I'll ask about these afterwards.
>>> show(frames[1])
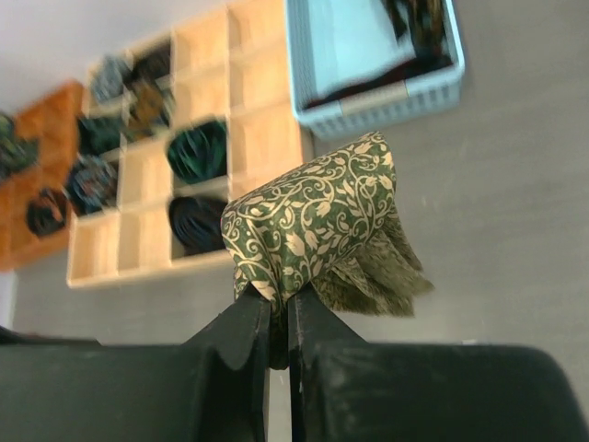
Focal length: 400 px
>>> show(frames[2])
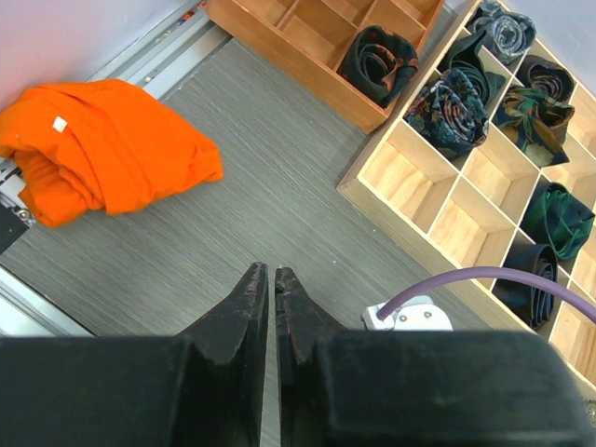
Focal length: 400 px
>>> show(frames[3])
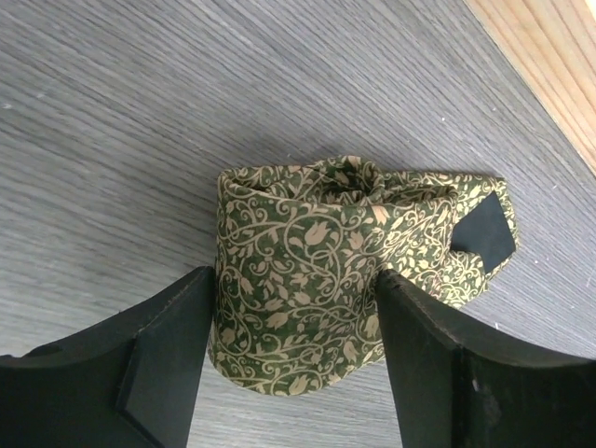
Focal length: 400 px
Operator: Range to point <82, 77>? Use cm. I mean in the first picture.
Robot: 82.6
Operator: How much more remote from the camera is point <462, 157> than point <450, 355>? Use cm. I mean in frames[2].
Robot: 51.2
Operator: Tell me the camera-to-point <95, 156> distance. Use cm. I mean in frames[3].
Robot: 13.1
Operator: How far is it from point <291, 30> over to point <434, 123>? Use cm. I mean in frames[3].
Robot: 8.1
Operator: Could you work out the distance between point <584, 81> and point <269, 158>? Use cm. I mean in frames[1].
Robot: 40.5
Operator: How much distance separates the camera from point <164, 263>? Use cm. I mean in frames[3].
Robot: 15.4
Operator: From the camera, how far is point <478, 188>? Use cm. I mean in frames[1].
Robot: 48.0
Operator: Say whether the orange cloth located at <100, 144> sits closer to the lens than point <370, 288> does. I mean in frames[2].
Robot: Yep.
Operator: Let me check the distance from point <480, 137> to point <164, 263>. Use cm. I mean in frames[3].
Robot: 16.1
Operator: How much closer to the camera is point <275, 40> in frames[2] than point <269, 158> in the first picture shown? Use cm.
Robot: 12.7
